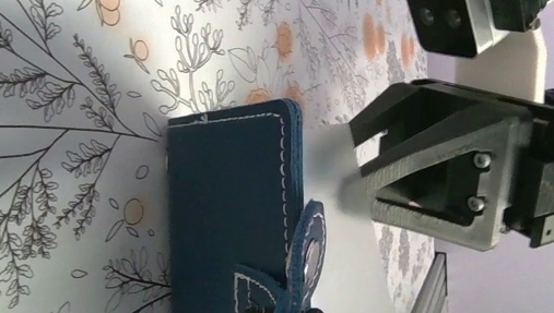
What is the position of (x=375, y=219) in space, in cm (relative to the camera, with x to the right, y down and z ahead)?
(4.5, 2.9, 21.6)

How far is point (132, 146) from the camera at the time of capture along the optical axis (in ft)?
0.520

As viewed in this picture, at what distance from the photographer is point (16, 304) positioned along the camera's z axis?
0.394 ft

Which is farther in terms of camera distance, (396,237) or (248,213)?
(396,237)

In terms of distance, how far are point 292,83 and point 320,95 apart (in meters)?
0.044

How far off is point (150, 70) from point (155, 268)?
7.0cm

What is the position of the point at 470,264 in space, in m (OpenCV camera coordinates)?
(0.320, 0.179, 0.777)

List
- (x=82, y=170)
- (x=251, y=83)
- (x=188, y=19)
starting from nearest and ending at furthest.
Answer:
1. (x=82, y=170)
2. (x=188, y=19)
3. (x=251, y=83)

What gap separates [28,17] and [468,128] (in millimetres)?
169

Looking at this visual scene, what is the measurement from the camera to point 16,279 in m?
0.121

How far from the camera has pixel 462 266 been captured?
78.3cm

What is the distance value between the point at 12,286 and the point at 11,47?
0.061 metres

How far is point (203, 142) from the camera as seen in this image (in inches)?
5.83

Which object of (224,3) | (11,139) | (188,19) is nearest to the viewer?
(11,139)

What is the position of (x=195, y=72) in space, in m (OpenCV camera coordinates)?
(-0.033, -0.034, 0.190)

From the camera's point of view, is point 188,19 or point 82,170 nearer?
point 82,170

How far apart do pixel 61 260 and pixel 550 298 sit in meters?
0.798

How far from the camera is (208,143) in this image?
0.478 ft

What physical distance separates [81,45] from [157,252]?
75 millimetres

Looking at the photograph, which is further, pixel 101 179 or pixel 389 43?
pixel 389 43

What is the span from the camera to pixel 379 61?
443 mm

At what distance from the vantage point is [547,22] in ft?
2.155

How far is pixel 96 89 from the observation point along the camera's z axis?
0.145 metres
